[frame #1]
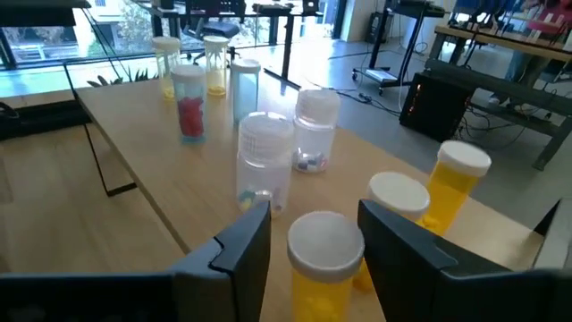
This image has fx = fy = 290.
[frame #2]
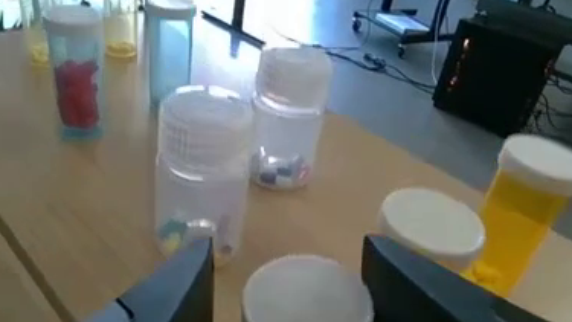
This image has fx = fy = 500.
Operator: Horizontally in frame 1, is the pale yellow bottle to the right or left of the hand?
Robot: right
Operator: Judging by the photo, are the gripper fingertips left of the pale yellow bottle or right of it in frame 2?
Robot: left
